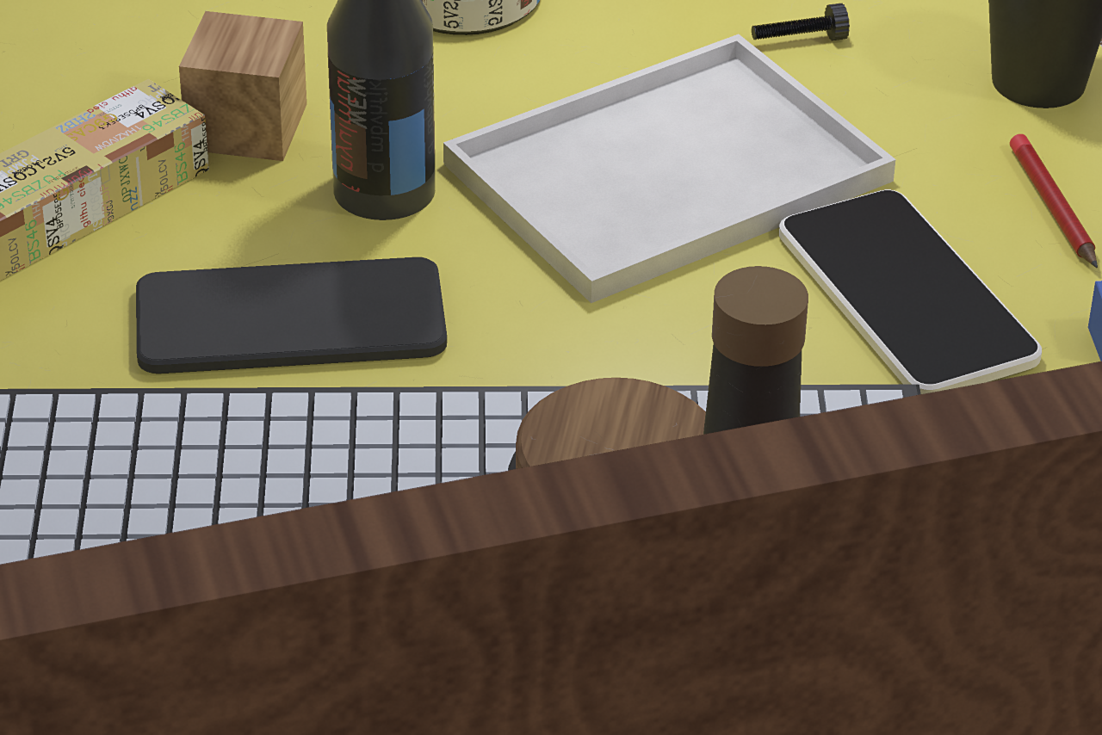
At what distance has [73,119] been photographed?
150.7 cm

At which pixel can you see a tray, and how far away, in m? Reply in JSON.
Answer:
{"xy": [665, 165], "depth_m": 1.537}

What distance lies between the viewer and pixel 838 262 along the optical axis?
57.85 inches

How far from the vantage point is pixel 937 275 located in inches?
57.56

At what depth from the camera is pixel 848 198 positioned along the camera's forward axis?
152.1 centimetres

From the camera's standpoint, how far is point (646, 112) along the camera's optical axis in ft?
5.16

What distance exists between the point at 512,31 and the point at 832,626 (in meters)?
1.04

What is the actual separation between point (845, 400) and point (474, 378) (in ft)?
0.56

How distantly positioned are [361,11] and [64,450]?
25.5 centimetres

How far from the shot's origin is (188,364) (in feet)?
4.62

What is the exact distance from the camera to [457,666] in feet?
1.97

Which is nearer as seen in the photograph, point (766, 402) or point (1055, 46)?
point (766, 402)

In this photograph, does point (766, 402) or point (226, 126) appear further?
point (226, 126)

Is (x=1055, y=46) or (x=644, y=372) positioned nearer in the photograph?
(x=644, y=372)

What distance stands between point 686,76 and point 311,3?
211 mm

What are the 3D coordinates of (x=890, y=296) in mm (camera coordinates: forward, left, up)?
(1449, -160, 33)

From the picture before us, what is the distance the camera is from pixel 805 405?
4.508ft

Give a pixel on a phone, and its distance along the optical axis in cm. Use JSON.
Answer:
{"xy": [289, 315], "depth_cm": 143.3}

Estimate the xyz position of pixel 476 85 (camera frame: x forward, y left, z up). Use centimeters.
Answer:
(159.4, 3.9, 14.6)
